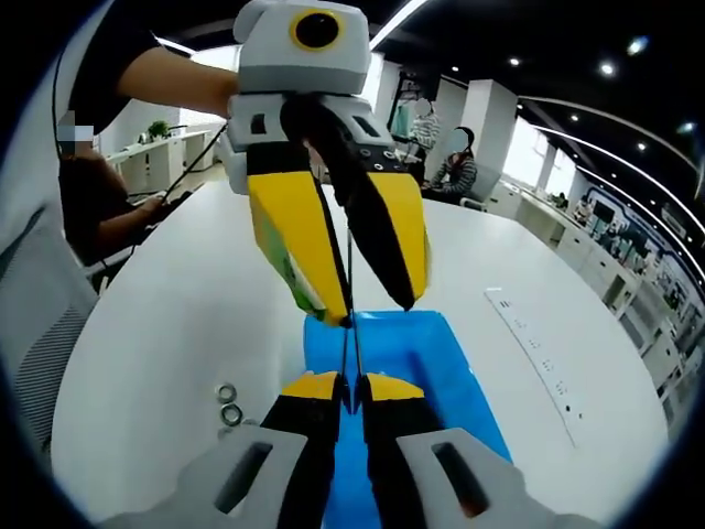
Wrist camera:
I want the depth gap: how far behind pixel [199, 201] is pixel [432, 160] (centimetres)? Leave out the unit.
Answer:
189.1
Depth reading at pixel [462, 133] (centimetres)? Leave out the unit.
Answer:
163.4
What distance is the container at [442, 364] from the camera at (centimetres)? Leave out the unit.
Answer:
17.8
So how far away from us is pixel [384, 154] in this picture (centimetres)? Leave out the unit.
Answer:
9.4
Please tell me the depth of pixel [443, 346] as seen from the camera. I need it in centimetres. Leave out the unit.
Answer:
18.2
